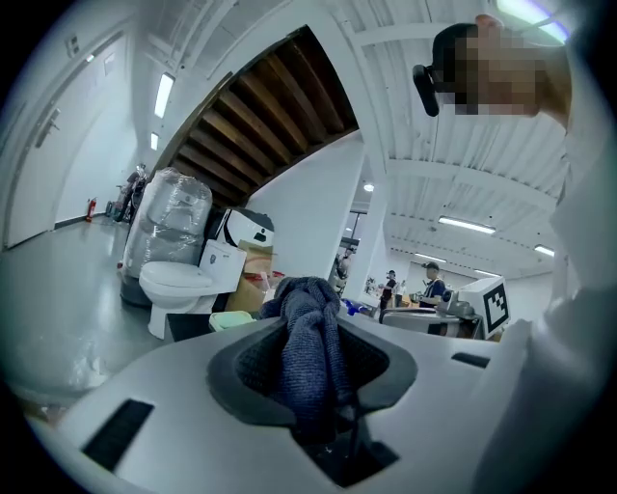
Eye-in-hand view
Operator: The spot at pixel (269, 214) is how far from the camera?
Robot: Estimated at 1.88 m.
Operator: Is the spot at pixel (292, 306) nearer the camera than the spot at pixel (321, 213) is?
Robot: Yes.
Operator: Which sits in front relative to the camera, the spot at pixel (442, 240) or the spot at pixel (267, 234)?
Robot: It's the spot at pixel (267, 234).
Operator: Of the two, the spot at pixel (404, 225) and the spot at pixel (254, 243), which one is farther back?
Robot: Probably the spot at pixel (404, 225).
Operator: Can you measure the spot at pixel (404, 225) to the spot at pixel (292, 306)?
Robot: Around 4.27 m.
